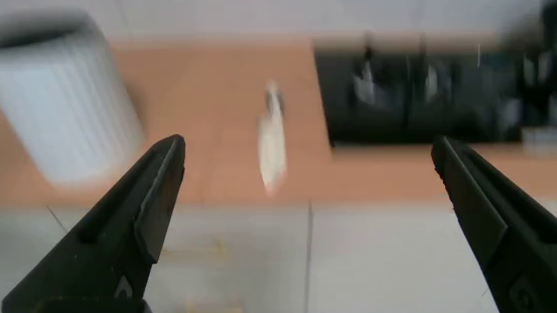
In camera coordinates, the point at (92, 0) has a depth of 79.3 cm.
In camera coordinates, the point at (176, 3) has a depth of 79.5 cm.
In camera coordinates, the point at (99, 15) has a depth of 81.7 cm.
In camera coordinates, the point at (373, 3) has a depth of 78.9 cm.
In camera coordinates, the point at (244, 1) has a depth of 78.8 cm.
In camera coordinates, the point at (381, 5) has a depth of 79.3 cm.
